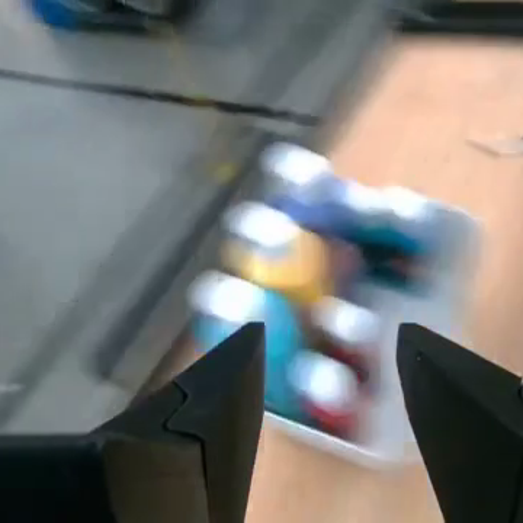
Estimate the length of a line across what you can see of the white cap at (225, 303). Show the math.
Real span ≈ 2.4 cm
Edges: (221, 319), (234, 277)
Apparent span = √((234 - 221)² + (319 - 277)²) = 44 px
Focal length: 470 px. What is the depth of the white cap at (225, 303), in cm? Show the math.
Distance = focal length · real span / apparent span = 470 · 2.4 / 44 = 25.6 cm
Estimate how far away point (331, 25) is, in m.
2.46
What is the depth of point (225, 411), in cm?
7.0
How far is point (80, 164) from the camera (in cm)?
221.6
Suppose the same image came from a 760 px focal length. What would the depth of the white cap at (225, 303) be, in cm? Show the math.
Distance = focal length · real span / apparent span = 760 · 2.4 / 44 = 41.5 cm
